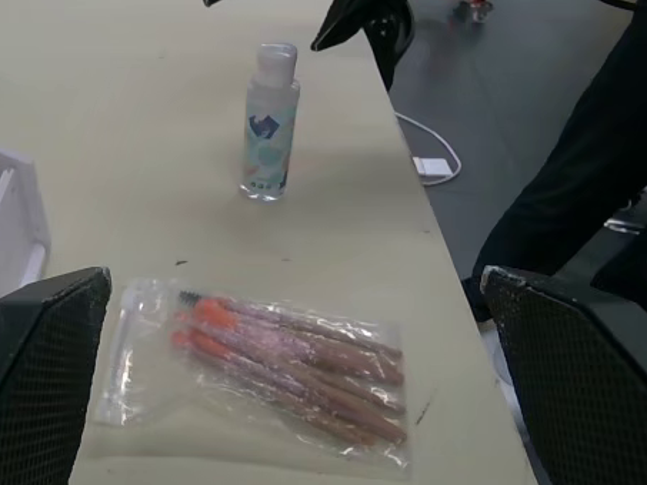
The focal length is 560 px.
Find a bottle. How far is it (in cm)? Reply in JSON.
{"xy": [273, 92], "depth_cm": 32.1}
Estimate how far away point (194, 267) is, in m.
0.326
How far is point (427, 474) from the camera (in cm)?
24.2
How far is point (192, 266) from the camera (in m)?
0.326
